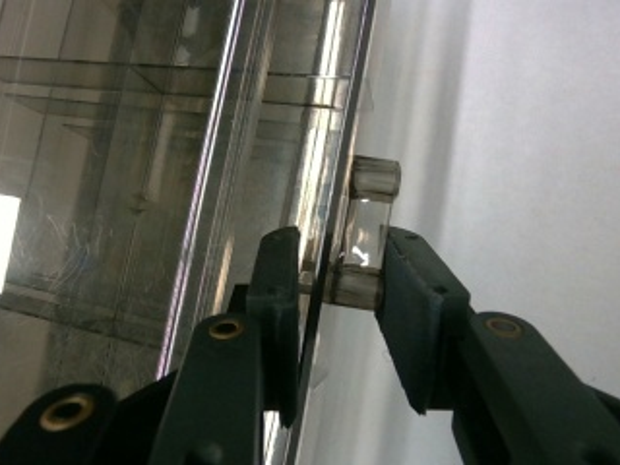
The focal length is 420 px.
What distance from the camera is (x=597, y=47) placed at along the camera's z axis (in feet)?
0.57

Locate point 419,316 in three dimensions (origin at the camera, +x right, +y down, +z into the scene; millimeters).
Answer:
(20, 15, 76)

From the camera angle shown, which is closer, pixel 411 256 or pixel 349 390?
pixel 411 256

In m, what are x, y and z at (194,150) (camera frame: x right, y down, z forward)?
(-0.053, -0.038, 0.191)

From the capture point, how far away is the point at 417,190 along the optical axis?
0.18 meters

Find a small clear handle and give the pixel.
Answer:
(367,233)

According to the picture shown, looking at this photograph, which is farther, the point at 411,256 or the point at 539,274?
the point at 539,274

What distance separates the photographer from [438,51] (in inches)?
7.40

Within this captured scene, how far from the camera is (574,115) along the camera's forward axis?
172 mm

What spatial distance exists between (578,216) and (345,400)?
121mm

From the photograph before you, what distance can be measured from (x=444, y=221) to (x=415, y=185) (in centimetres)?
2.0

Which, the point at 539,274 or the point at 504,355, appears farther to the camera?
the point at 539,274

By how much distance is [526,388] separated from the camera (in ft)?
0.18

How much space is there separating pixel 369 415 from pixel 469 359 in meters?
0.12

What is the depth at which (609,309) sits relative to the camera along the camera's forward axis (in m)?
0.16

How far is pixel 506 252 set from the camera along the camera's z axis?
172mm

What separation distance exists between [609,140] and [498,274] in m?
0.07

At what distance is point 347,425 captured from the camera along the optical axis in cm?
17.7
